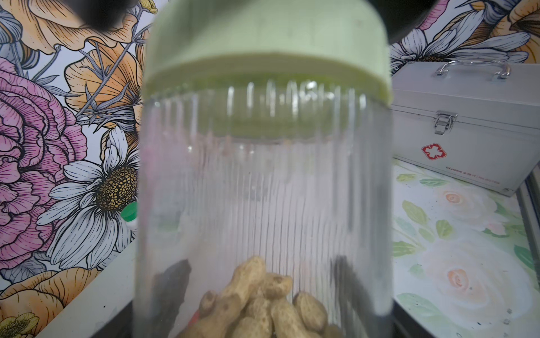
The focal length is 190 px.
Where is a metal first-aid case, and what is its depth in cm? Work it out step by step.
Position in the image: (467, 122)
Endpoints: (464, 181), (467, 63)
Span in pixels = sqrt((467 - 464)^2 + (181 - 63)^2) = 118 px
True span: about 22.5 cm
Distance = focal length * true span / span in pixels = 190 * 22.5 / 118 = 36.2 cm
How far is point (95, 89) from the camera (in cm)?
39.0
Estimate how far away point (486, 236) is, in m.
0.312
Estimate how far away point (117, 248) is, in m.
0.476
